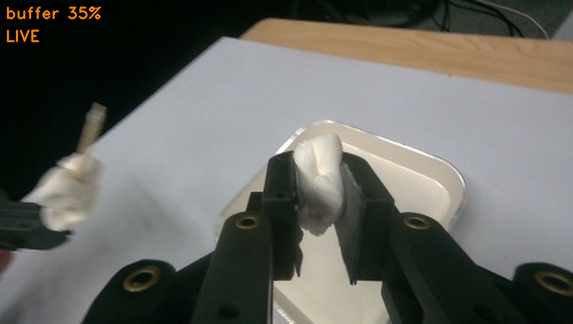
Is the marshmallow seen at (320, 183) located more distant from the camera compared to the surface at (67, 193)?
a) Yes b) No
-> b
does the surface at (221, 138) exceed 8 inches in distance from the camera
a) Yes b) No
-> a
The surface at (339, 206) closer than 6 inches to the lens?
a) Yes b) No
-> a
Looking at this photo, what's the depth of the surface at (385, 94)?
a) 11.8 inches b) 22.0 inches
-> a
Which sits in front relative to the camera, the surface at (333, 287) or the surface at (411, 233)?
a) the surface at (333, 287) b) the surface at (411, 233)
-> b
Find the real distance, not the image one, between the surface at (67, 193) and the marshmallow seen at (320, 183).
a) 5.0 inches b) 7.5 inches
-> a
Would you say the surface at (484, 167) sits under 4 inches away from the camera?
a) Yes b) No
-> b
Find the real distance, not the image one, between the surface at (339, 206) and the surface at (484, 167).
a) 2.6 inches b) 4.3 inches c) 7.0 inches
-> c
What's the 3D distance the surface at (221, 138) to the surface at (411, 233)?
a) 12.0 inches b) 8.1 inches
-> a
